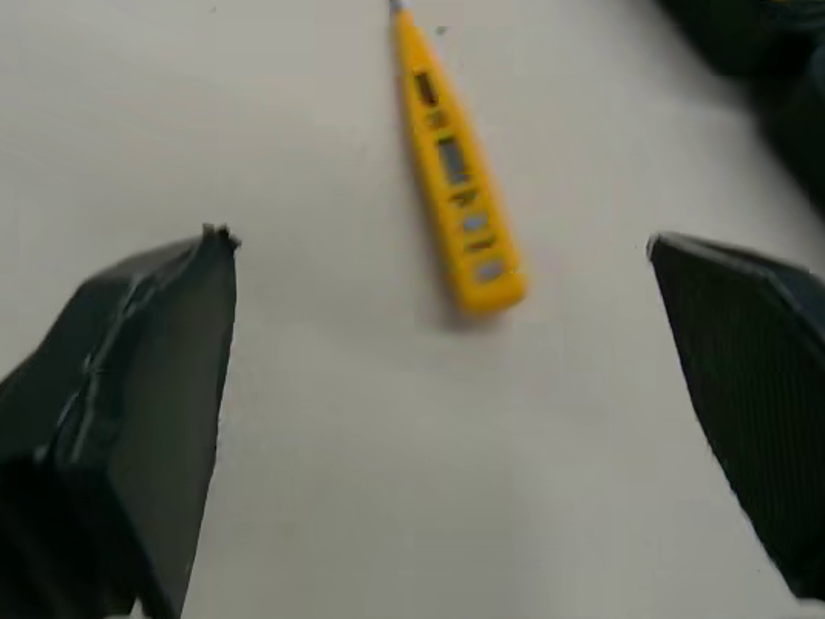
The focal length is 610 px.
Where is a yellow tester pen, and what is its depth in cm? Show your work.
Position in the image: (478, 247)
Endpoints: (417, 161), (476, 141)
Apparent size = sqrt((476 - 417)**2 + (161 - 141)**2) = 62 px
Actual size ~ 1.8 cm
Depth = focal length * actual size / apparent size = 610 * 1.8 / 62 = 17.7 cm
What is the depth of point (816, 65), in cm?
20.4
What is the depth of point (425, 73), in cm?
19.5
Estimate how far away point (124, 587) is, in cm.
6.1
